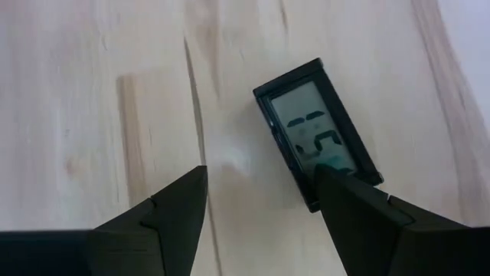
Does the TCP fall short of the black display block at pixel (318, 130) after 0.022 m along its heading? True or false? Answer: false
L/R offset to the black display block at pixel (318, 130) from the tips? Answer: right 0.9 in
